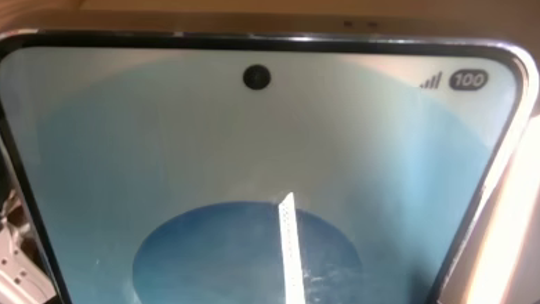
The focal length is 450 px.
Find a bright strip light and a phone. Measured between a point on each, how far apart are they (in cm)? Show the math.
Bright strip light: at (294, 295), depth ≈ 8.1 cm
Phone: at (258, 156), depth ≈ 6.6 cm
Difference in the image plane ≈ 2.6 cm
Depth difference = 8.1 - 6.6 = 1.5 cm
Total distance = √(difference in the image plane² + depth difference²) = √(2.6² + 1.5²) = 3.0 cm
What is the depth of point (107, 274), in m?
0.079
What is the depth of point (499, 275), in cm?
253.5
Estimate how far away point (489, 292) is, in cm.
257.3
